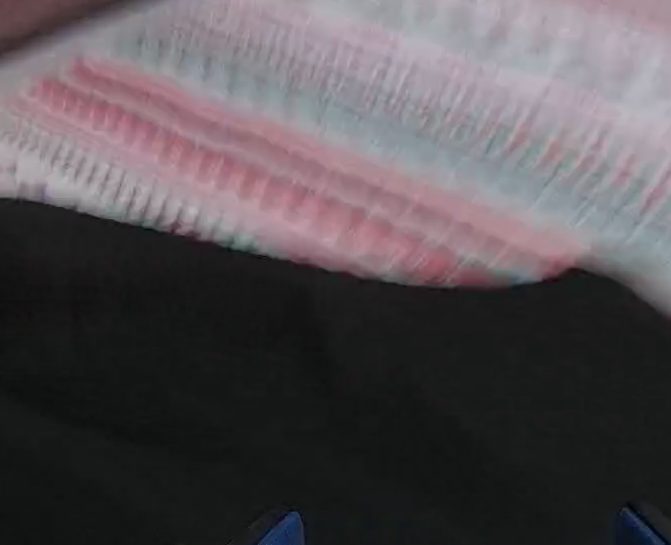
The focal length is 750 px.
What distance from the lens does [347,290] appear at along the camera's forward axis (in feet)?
0.73

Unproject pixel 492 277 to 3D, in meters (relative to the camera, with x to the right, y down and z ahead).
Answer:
(0.053, 0.002, 0.250)

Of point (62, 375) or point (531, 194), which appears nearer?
point (62, 375)

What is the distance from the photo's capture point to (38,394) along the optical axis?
0.20 meters

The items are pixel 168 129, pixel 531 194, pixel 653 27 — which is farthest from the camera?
pixel 653 27

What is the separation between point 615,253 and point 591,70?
5.94 inches

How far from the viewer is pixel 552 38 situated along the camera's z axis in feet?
1.30

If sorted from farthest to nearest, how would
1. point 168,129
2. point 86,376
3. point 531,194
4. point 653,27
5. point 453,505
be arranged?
point 653,27 → point 168,129 → point 531,194 → point 86,376 → point 453,505

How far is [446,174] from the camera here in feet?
0.98

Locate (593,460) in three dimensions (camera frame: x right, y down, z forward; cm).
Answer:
(6.2, 4.6, 17.3)

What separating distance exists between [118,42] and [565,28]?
0.26 meters

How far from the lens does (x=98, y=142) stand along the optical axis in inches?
13.22

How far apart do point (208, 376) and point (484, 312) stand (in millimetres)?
80

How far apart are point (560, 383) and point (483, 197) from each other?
0.11 metres

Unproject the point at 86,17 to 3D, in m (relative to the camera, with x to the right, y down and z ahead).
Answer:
(-0.168, -0.168, 0.461)

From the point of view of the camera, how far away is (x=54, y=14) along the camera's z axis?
0.43 m

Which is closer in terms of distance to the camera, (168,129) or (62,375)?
(62,375)

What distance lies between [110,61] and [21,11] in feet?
0.25

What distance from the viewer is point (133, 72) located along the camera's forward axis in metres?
0.39

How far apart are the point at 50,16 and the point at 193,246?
281mm

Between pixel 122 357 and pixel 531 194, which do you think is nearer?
pixel 122 357

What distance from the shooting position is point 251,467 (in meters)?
0.18

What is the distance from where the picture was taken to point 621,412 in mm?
183
